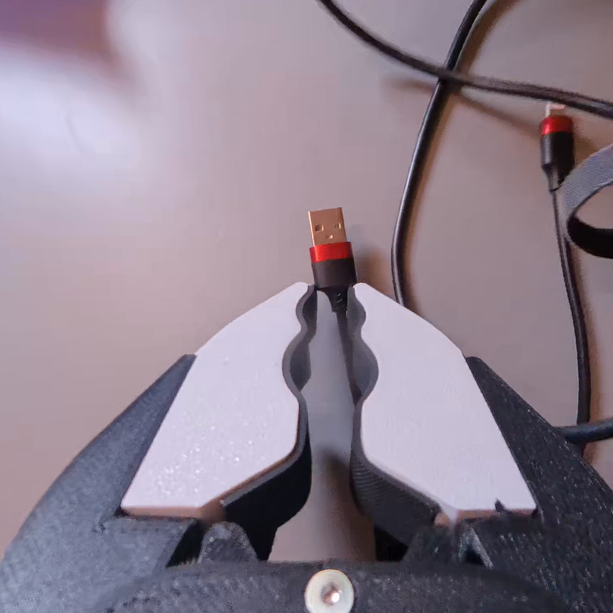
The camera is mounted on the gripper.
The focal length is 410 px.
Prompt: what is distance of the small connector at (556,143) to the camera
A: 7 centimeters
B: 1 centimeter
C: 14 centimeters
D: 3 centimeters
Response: C: 14 centimeters

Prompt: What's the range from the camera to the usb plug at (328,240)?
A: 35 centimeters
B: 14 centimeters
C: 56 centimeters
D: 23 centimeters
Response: B: 14 centimeters

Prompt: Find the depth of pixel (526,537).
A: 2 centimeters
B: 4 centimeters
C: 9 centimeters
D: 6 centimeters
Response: D: 6 centimeters

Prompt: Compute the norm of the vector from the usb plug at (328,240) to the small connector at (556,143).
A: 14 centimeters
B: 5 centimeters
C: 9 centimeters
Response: C: 9 centimeters

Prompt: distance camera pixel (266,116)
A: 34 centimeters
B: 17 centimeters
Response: B: 17 centimeters

